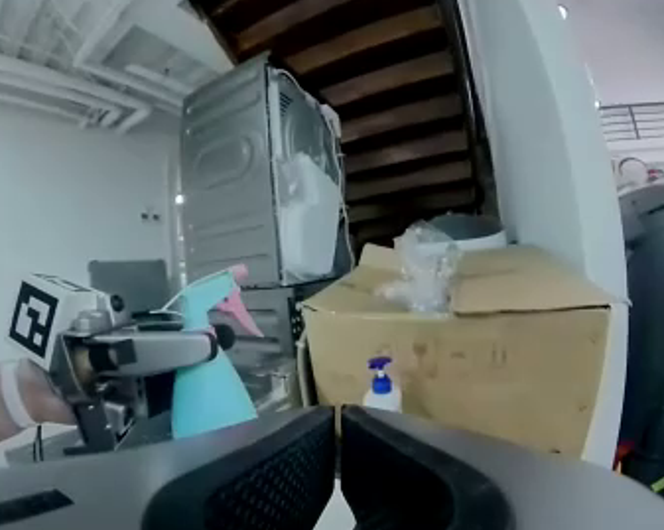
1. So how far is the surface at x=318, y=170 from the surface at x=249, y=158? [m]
roughly 0.268 meters
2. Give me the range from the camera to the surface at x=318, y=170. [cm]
Somewhere near 111.4 centimeters.
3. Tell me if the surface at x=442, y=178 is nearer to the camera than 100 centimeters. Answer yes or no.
no
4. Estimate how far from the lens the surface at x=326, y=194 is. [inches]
Its depth is about 45.3 inches.
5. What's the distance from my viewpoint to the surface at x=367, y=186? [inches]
Depth: 95.8 inches.
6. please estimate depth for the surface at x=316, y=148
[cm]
Around 117.6 centimeters.
